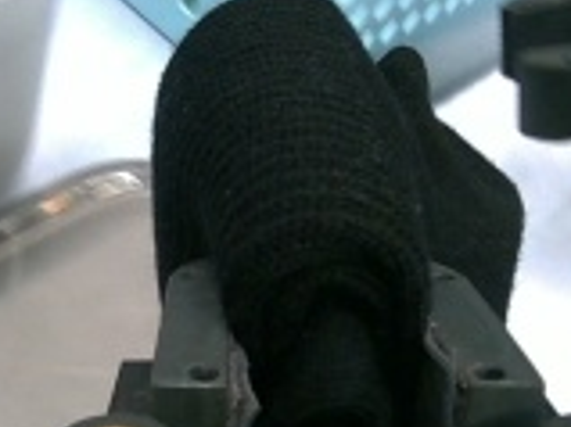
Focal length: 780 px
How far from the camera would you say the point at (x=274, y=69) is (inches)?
Approximately 3.9 inches
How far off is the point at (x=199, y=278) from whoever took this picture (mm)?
Approximately 97 millimetres
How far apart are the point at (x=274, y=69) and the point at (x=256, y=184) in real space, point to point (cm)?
Approximately 1.8 centimetres
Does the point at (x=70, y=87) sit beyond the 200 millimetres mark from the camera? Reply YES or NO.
YES
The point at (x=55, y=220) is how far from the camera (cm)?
Approximately 21.3 centimetres
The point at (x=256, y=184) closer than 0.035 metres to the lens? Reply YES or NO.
NO
